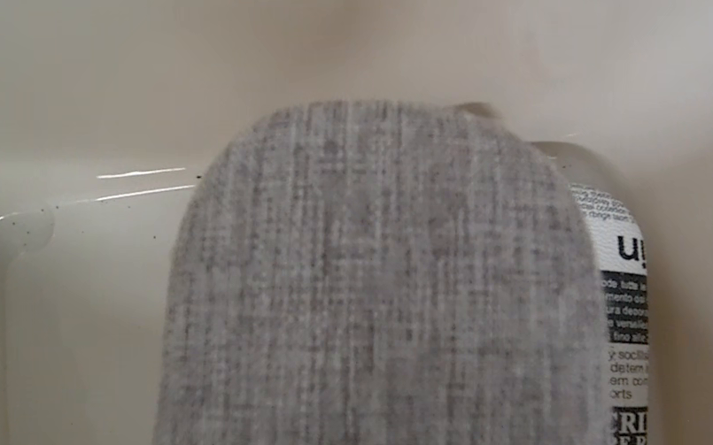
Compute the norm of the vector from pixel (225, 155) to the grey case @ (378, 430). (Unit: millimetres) 33 mm
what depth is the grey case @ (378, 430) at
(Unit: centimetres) 6.2 cm
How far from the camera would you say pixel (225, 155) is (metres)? 0.068 m
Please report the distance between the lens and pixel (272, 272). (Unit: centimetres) 6.5 cm
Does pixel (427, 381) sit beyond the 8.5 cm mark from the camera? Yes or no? no
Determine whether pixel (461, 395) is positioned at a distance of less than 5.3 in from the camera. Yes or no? yes
